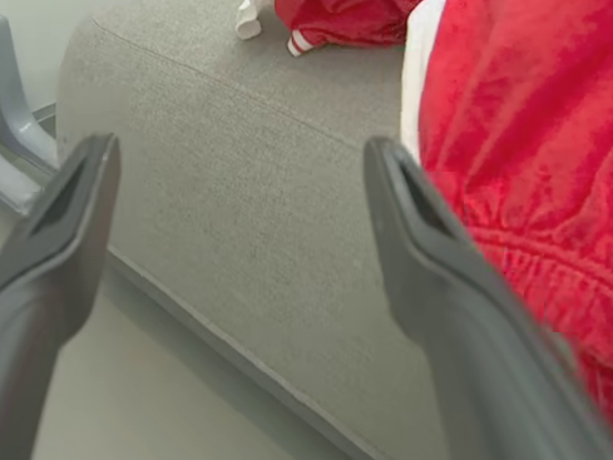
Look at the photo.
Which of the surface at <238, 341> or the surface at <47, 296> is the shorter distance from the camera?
In the depth comparison of the surface at <238, 341> and the surface at <47, 296>, the closer one is the surface at <47, 296>.
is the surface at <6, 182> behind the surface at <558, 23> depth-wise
Yep
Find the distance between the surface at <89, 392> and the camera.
From the viewpoint of this photo, the surface at <89, 392> is 60.4 cm away.
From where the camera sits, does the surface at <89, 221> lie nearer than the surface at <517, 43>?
Yep
